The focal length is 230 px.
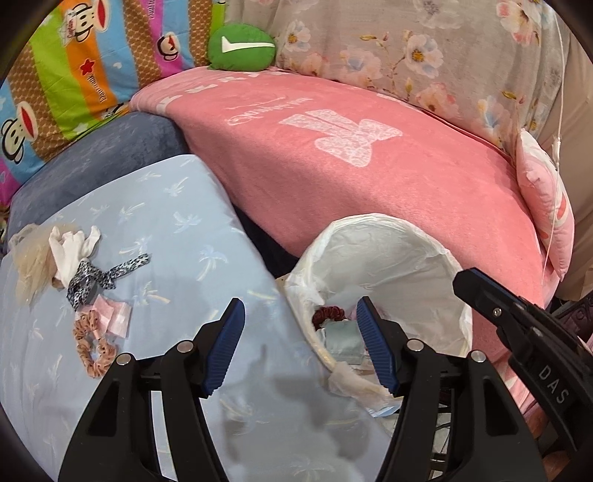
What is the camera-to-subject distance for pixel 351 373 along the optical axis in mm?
184

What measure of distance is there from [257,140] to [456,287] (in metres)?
0.408

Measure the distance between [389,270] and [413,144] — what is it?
12.27 inches

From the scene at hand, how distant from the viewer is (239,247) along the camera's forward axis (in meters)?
0.284

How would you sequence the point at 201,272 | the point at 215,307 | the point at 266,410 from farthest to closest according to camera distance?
the point at 201,272 → the point at 215,307 → the point at 266,410

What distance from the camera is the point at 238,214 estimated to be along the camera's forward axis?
58.7cm

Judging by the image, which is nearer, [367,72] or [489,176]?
[489,176]

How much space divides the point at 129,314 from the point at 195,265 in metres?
0.106

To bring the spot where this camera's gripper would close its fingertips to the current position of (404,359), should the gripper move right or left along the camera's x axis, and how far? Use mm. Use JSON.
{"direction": "right", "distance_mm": 39}

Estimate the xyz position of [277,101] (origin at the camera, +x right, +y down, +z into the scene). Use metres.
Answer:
(-0.067, -0.388, 0.541)

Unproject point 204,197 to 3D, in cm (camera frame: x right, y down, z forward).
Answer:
(-15.4, -7.2, 33.5)

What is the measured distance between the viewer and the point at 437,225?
0.300m

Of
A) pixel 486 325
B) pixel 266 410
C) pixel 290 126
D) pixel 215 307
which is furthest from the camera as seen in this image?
pixel 290 126

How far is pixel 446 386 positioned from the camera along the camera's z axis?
61 mm

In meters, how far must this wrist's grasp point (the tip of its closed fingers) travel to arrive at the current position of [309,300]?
0.104

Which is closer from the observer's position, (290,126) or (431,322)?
(431,322)

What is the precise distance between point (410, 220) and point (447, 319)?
0.163 m

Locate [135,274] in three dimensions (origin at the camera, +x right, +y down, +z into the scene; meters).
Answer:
(-0.215, 0.041, 0.235)

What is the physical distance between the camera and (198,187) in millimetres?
349

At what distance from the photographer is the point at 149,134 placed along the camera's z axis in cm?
52.6

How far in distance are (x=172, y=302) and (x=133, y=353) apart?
79 mm

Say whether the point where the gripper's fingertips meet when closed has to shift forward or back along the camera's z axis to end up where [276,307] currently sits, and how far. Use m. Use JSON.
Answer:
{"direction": "forward", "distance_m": 0.108}

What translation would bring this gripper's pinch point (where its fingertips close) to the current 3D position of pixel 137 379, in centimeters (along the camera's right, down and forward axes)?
(-5.9, 1.4, -7.6)

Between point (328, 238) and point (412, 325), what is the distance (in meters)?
0.242

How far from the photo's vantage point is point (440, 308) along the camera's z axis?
29.9 cm

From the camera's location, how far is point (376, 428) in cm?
16.2

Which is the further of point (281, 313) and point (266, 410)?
point (281, 313)
